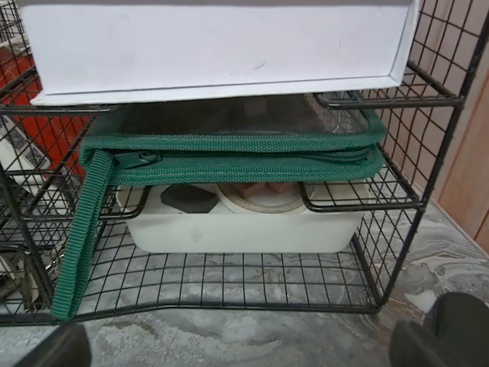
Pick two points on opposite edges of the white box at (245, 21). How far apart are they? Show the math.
Actual size ≈ 16.4 cm
Opposite edges: (26, 33), (418, 13)
Size in pixels = √((418 − 26)² + (33 − 13)²) = 393 px
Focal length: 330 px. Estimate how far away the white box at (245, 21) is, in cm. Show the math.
Distance = focal length × actual size ÷ size in pixels = 330 × 16.4 ÷ 393 = 13.8 cm
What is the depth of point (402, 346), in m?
0.090
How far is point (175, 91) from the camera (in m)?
0.152
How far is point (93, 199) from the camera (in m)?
0.175
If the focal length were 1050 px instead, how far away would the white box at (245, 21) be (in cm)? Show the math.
Distance = focal length × actual size ÷ size in pixels = 1050 × 16.4 ÷ 393 = 43.8 cm
